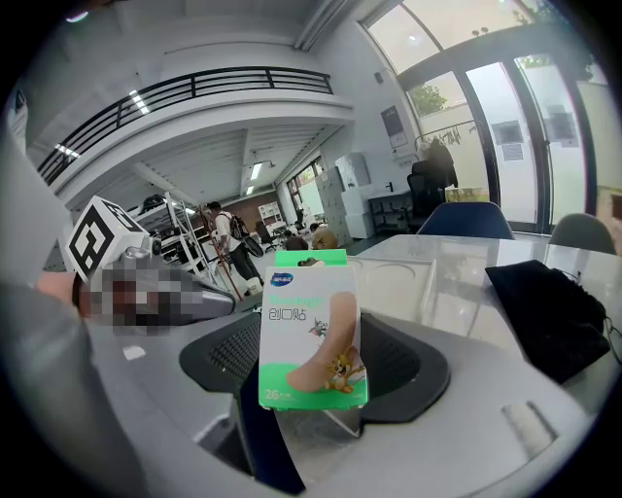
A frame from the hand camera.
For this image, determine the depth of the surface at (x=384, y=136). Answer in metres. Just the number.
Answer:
2.034
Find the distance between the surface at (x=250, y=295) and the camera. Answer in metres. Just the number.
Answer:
2.136
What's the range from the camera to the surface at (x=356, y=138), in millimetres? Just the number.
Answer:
2514
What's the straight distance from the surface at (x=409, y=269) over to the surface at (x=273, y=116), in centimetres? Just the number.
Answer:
243.8
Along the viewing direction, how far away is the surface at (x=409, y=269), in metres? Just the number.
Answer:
0.227
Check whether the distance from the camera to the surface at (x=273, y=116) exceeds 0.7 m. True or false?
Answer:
true
